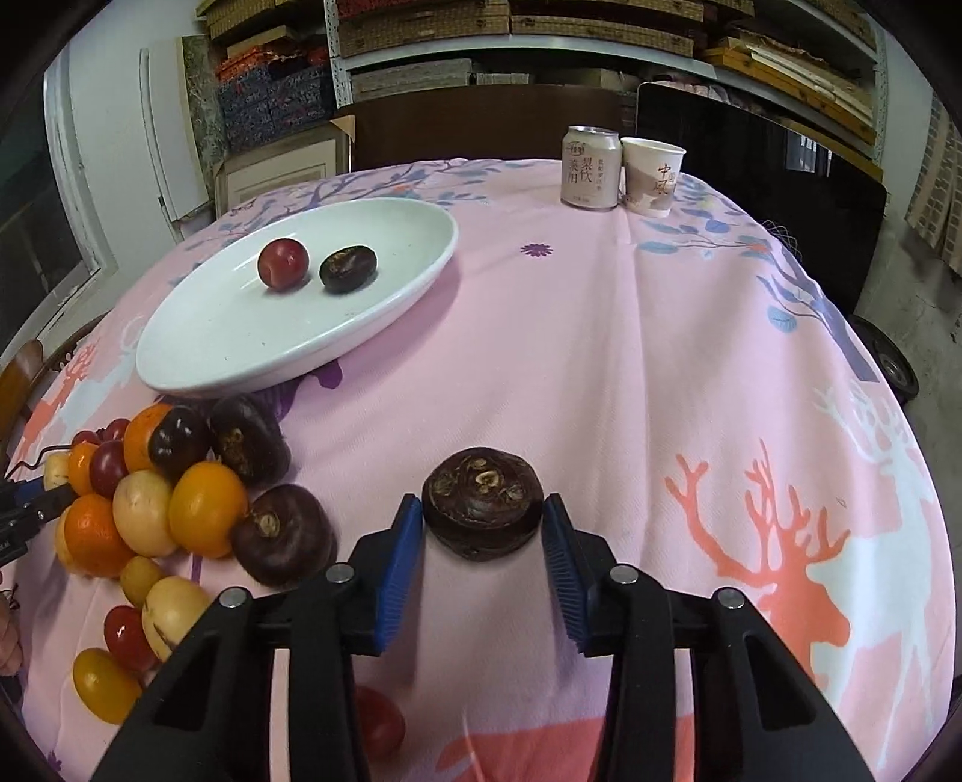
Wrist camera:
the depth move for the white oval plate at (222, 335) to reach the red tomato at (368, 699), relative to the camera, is closer
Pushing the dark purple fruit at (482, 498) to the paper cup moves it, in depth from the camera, farther
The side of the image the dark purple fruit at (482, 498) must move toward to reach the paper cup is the right.
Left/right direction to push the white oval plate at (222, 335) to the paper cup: right.
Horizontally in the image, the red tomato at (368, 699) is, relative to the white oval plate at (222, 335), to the right.
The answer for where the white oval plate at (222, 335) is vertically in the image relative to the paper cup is down.
